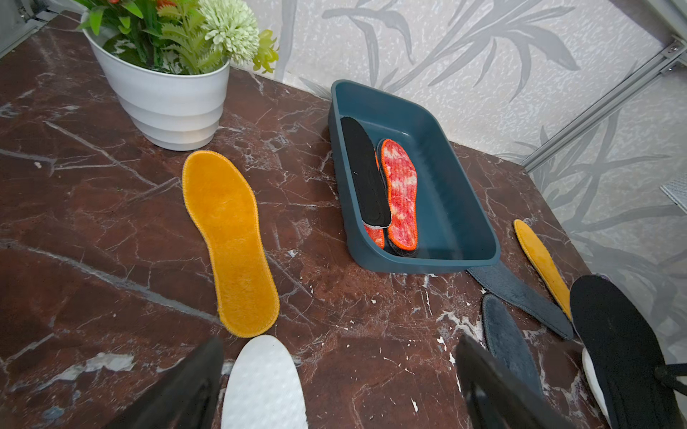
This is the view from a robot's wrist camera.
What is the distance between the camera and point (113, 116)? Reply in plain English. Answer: The camera is 12.3 in from point (113, 116).
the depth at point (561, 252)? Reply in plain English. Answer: About 22.9 in from the camera.
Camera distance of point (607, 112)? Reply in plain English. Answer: Approximately 25.0 in.
